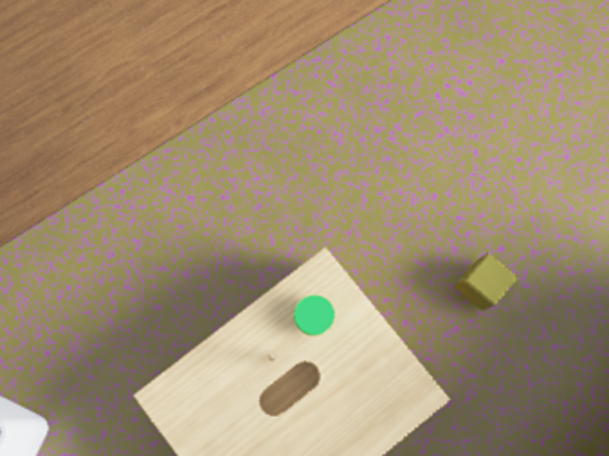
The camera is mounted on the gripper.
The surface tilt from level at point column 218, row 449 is 0 deg.
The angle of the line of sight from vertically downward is 16 deg.
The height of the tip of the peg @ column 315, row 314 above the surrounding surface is 0.012m.
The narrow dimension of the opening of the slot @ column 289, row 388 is 0.020m.
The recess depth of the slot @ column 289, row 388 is 0.022m.
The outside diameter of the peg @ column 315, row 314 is 0.027m.
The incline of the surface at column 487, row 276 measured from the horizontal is 0 deg.
